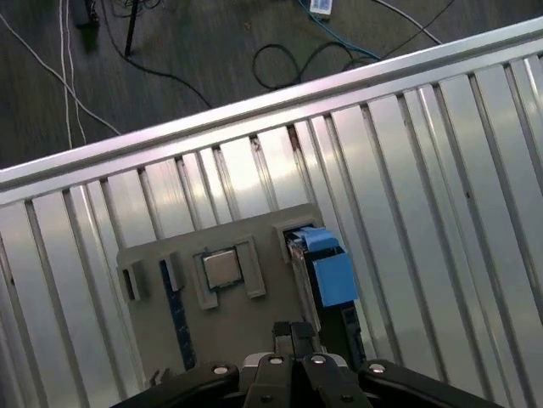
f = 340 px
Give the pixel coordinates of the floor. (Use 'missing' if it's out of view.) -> 280,59
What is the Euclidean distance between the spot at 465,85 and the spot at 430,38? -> Just about 107.2 cm.
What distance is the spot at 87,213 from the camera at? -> I'd say 34.4 cm.
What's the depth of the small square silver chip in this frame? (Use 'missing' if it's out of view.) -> Around 32.5 cm.
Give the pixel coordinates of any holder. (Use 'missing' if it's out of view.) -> 238,326
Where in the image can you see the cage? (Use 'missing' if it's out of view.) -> missing
